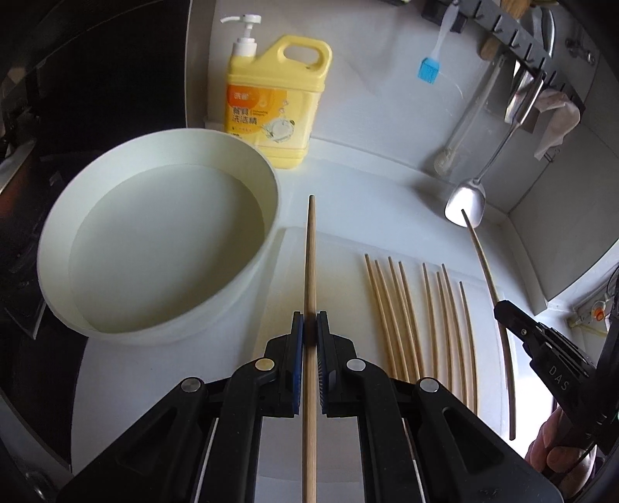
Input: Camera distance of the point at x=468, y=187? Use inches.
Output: 14.0 inches.
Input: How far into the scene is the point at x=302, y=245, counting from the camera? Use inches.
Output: 11.0 inches.
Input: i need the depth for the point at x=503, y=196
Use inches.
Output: 16.9 inches.
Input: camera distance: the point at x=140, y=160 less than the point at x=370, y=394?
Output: No.
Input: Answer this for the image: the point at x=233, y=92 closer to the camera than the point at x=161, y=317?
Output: No.
